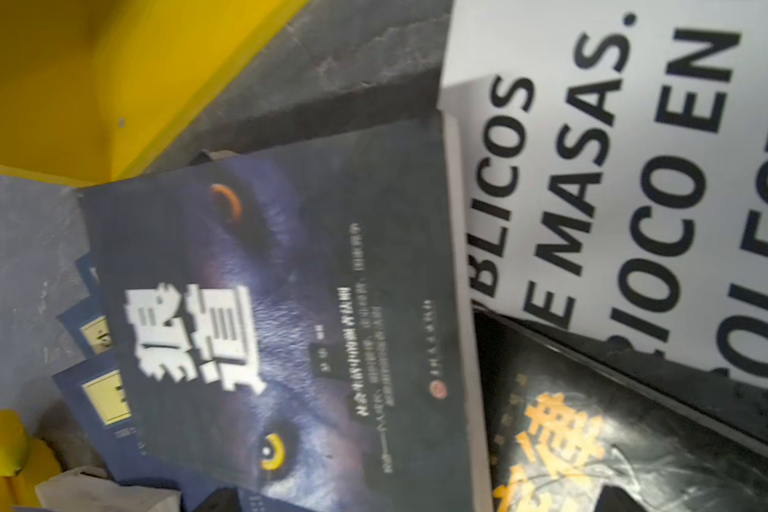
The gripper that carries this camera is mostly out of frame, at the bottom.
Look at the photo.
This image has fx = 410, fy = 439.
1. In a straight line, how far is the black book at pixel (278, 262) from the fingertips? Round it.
Approx. 10cm
